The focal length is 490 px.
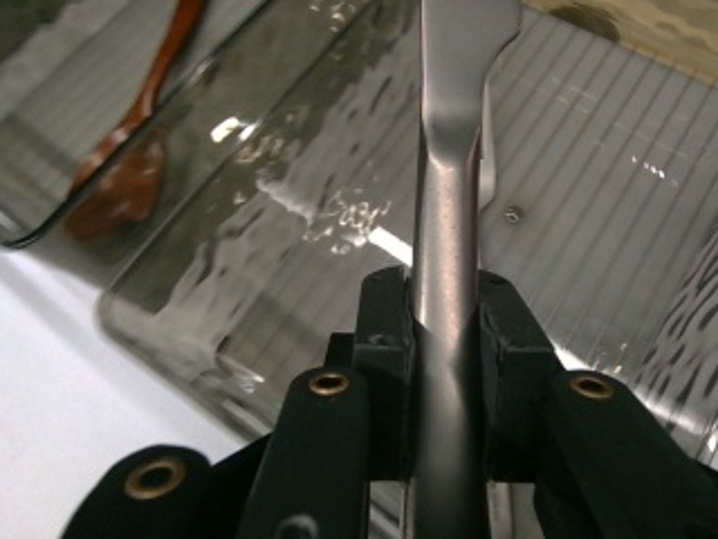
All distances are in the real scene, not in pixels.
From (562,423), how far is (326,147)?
158 mm

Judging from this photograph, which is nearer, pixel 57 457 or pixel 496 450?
pixel 496 450

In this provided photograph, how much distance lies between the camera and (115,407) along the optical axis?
208mm

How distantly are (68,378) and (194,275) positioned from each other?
3.65 inches

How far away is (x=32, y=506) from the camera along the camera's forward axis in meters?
0.199

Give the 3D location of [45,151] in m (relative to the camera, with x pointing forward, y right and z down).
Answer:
(0.260, -0.162, -0.061)

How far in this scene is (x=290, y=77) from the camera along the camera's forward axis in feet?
0.679

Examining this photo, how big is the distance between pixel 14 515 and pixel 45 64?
22.9cm

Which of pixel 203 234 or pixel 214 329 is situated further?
pixel 214 329

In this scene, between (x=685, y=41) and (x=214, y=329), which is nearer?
(x=214, y=329)

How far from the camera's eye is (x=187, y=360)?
20.9 centimetres

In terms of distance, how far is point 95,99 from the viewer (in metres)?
0.268

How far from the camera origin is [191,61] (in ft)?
0.877

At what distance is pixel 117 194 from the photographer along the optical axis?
168 millimetres

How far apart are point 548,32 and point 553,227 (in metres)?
0.111

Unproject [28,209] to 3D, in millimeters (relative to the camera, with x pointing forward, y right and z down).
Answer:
(248, -163, -29)

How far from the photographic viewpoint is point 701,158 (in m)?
0.212
